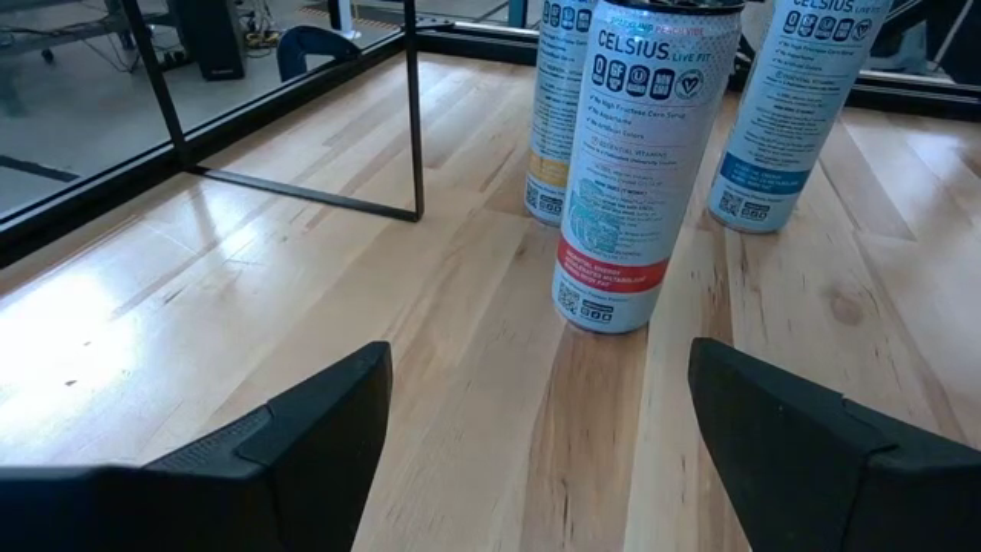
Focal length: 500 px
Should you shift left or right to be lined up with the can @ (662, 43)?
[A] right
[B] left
A
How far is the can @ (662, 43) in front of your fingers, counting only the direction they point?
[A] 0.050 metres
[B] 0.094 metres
B
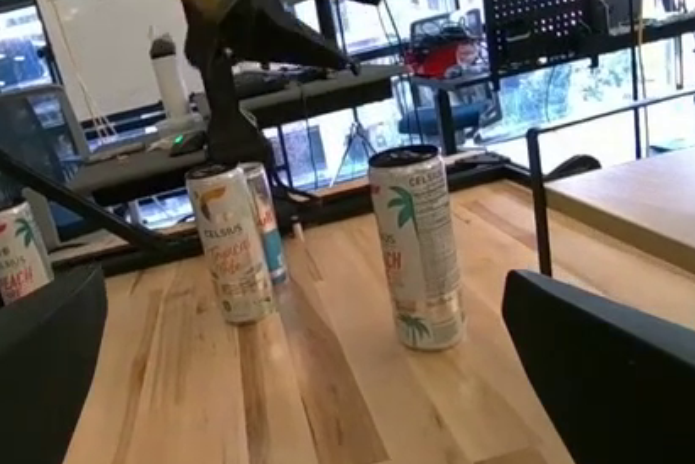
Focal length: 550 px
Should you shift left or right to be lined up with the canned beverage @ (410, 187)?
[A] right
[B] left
A
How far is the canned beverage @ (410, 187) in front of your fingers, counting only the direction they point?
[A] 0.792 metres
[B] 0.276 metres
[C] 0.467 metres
B
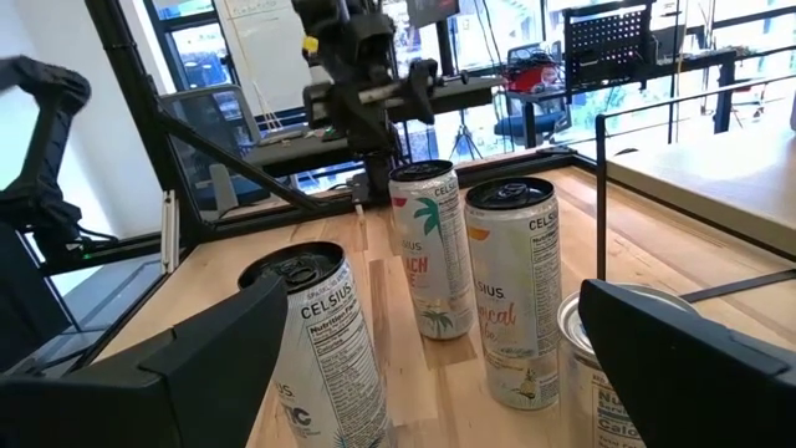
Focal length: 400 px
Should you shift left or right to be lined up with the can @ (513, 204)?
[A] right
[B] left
A
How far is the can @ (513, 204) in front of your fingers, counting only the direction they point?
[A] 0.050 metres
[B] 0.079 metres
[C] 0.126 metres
C
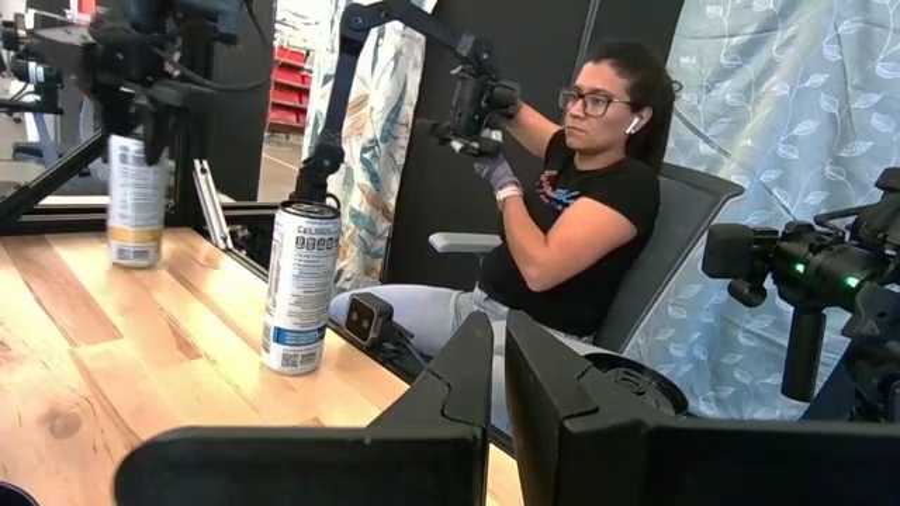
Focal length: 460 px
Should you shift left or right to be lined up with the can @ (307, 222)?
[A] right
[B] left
B
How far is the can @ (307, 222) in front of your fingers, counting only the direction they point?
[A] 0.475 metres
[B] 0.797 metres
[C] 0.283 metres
C
